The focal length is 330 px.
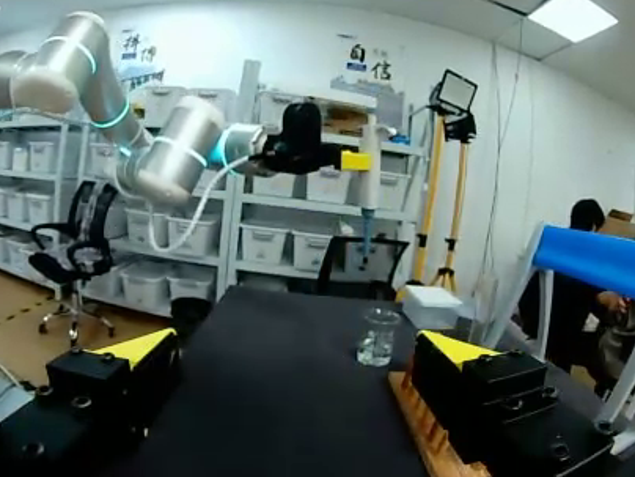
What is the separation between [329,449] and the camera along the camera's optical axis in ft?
1.03

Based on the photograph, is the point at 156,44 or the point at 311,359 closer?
the point at 311,359

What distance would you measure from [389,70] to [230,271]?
1.96 meters

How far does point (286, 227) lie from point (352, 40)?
1.60m

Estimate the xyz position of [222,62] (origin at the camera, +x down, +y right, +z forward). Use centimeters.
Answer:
(-141.6, -75.6, 232.8)

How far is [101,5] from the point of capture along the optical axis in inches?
81.00

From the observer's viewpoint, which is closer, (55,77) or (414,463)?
(414,463)

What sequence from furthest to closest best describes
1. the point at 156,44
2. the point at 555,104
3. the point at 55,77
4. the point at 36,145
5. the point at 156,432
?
the point at 555,104
the point at 156,44
the point at 36,145
the point at 55,77
the point at 156,432

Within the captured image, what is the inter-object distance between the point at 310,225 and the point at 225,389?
6.522 ft

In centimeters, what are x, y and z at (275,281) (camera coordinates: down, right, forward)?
(28.6, -27.8, 221.1)

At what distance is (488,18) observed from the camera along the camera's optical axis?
1996mm

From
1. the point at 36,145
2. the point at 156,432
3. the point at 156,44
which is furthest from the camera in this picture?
the point at 156,44

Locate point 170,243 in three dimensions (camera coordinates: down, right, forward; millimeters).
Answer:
(37, -925, 1952)

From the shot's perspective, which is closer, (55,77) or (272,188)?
(55,77)

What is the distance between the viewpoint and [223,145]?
559 millimetres

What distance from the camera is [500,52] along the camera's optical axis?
2379 millimetres

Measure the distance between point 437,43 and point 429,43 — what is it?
7.7cm

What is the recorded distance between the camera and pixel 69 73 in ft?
1.23

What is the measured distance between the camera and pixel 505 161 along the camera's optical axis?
2526 millimetres

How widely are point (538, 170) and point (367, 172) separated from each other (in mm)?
2940

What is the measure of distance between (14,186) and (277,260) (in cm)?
266.5

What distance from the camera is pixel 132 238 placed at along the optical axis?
197.4 centimetres

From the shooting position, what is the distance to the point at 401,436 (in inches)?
13.37
